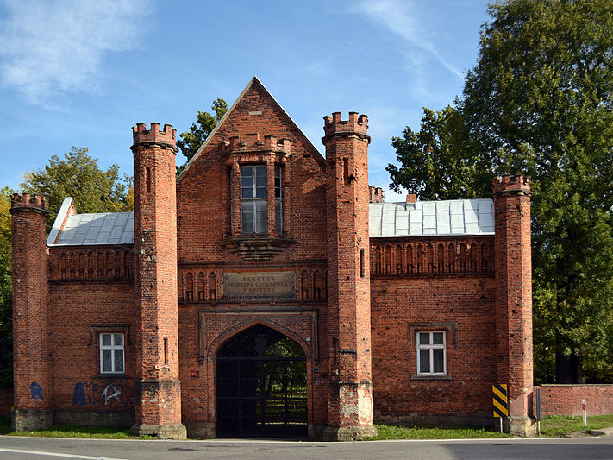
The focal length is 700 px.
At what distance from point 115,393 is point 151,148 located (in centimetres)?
758

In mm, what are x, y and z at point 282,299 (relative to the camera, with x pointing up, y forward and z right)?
(-2048, 20810, -717)

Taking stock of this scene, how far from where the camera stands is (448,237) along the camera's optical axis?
813 inches

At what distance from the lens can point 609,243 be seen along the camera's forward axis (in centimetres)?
2459

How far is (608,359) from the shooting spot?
26847mm

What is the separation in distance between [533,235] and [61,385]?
17.4 meters

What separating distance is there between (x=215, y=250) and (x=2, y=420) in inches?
401

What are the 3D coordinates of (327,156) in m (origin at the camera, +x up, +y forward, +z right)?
(2.13, 20.35, 0.60)

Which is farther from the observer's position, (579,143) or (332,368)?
(579,143)

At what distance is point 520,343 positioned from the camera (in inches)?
772

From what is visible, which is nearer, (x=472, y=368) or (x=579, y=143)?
(x=472, y=368)

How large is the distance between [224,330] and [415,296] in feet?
18.9

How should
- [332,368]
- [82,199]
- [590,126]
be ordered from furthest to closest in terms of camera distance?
[82,199] → [590,126] → [332,368]

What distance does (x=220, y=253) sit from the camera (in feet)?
69.3

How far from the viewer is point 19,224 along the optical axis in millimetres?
21587

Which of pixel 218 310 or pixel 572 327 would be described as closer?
pixel 218 310

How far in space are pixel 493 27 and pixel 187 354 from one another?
18.8 m

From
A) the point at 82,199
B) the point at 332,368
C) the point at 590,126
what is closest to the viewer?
the point at 332,368

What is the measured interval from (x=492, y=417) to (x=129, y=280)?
1155 cm

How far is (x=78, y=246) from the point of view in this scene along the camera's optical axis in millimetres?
22001

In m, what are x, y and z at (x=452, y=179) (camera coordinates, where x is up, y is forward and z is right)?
(2.69, 37.06, 7.70)

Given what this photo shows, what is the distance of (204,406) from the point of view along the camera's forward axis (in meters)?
20.9

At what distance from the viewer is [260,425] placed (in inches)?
854
